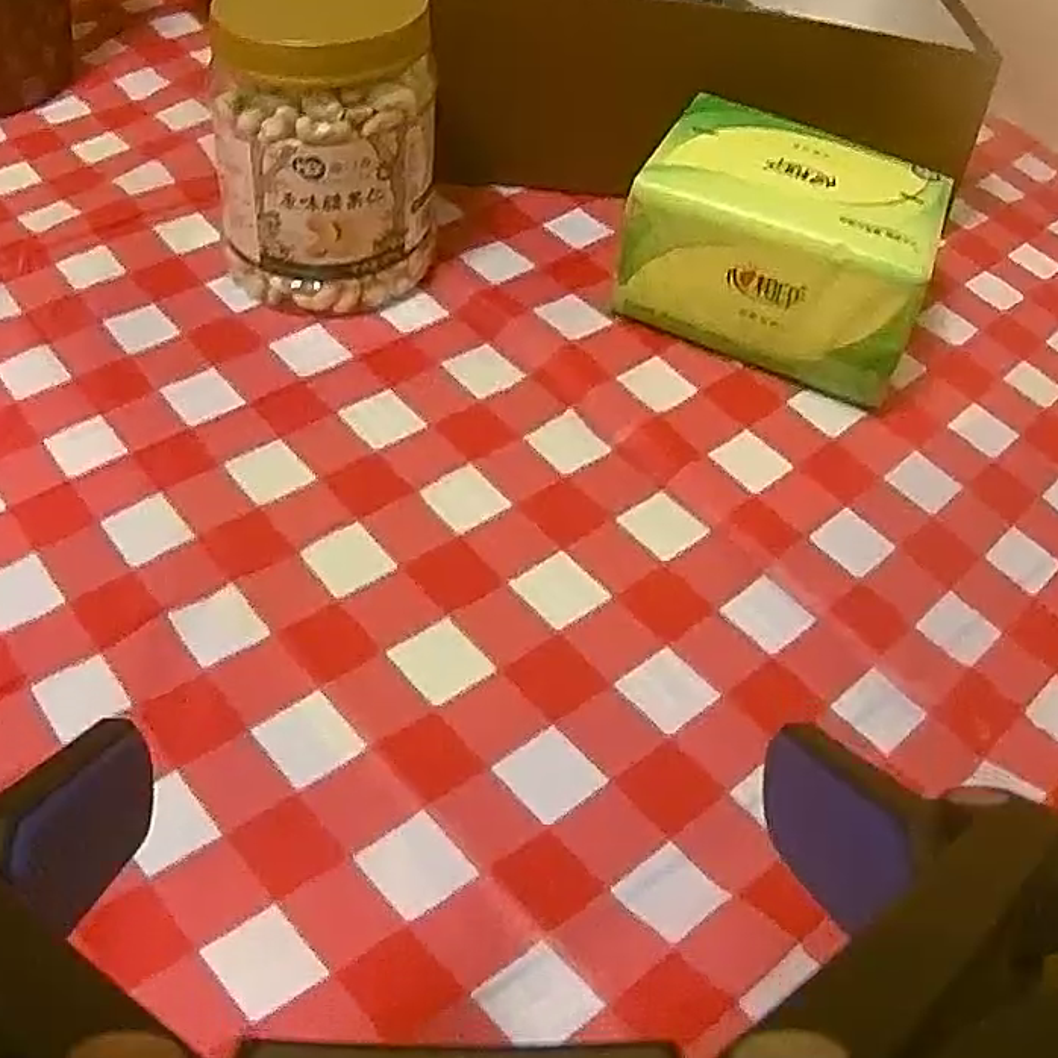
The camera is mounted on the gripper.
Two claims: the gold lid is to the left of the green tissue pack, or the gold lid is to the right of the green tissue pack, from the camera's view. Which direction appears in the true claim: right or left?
left

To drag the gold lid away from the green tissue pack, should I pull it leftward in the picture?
yes

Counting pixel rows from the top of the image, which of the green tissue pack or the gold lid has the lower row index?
the gold lid

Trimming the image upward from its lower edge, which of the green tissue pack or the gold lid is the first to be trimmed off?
the green tissue pack

